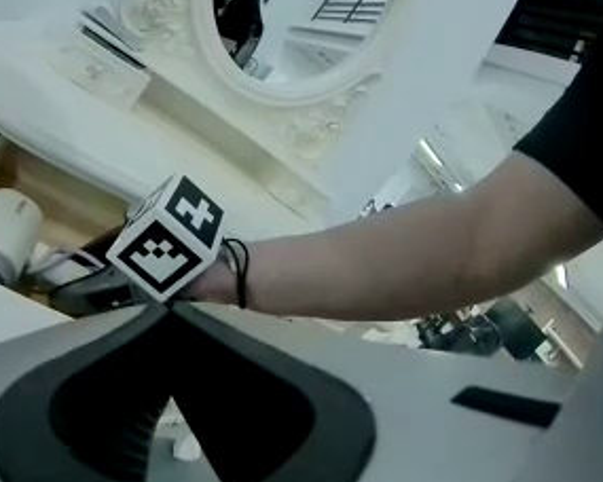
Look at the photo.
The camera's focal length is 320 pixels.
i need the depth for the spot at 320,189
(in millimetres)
~853 millimetres

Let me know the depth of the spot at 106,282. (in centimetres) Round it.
~26 centimetres

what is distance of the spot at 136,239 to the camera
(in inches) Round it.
~9 inches

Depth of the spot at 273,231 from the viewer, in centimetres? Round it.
~62 centimetres

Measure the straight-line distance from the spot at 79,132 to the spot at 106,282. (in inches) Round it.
~7 inches

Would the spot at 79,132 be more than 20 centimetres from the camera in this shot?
yes

